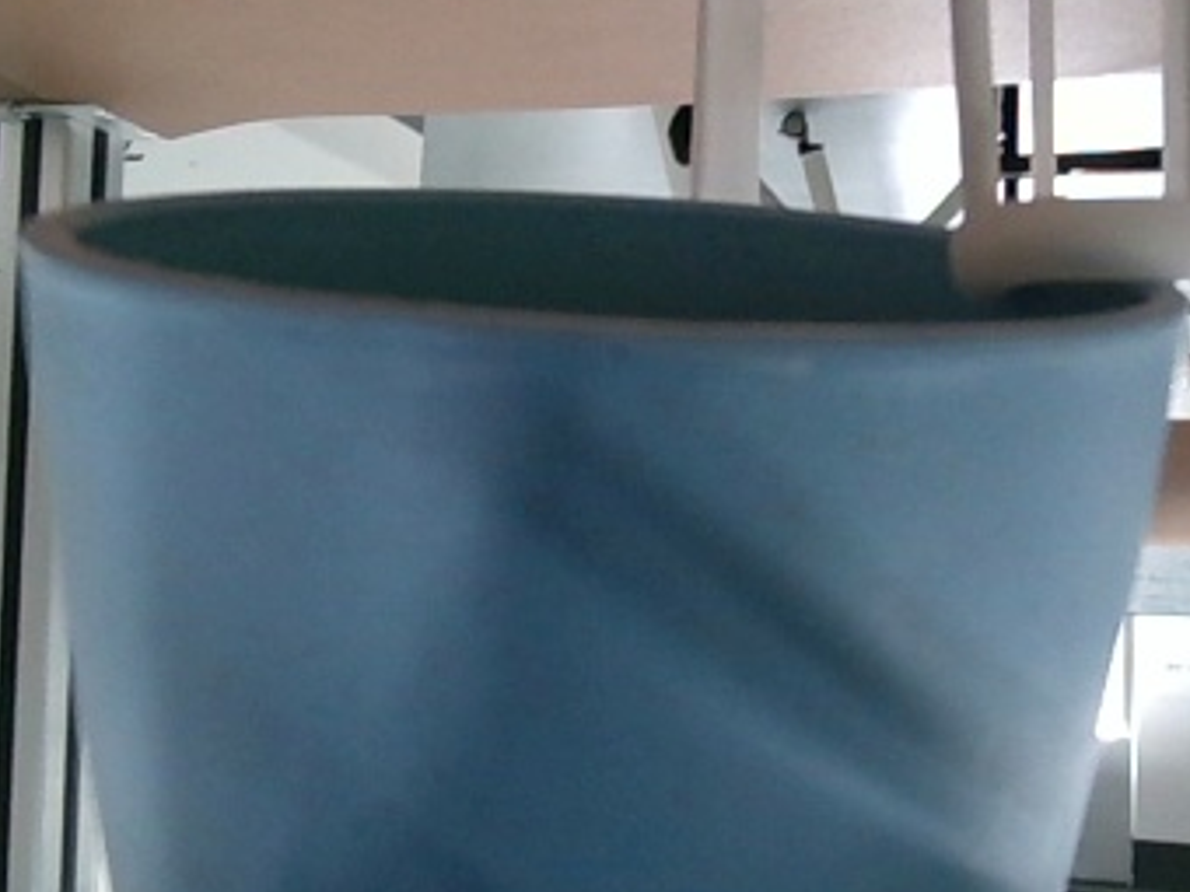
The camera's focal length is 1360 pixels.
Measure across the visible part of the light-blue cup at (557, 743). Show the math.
Physical size ≈ 6.3 cm
Edge pixels: (92, 743), (1090, 743)
Size in pixels = 1090 - 92 = 998 px
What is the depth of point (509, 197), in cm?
12.3
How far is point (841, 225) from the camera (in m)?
0.121
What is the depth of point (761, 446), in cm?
6.8
